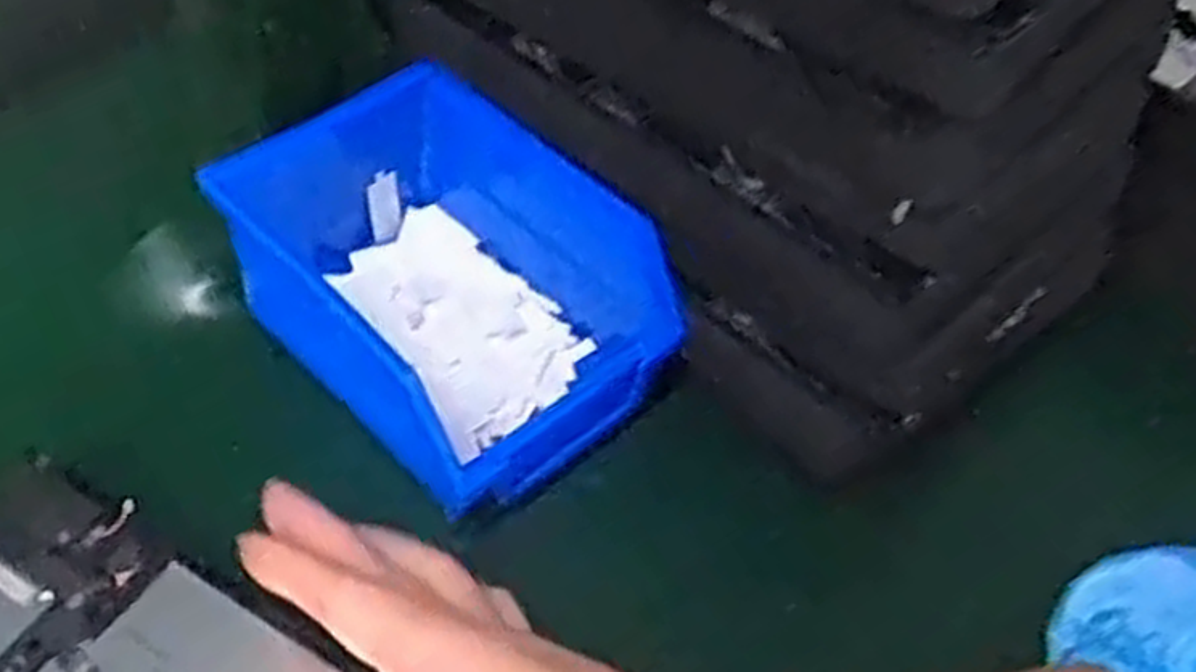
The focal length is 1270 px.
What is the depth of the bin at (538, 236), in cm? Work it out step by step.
Opposite edges: (299, 122), (608, 437)
Physical size ≈ 15.6 cm
Size in the image = √((608 − 299)² + (437 − 122)²) = 441 px
Distance from the camera = focal length × physical size ÷ size in the image = 1270 × 15.6 ÷ 441 = 44.9 cm
